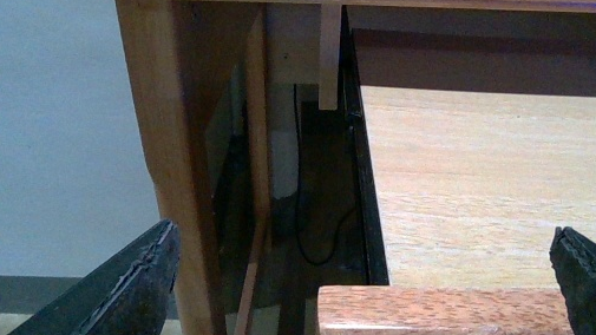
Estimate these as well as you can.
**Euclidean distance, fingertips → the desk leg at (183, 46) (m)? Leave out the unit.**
0.257

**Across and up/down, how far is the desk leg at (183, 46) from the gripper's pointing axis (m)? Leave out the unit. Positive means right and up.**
(-0.103, -0.034)

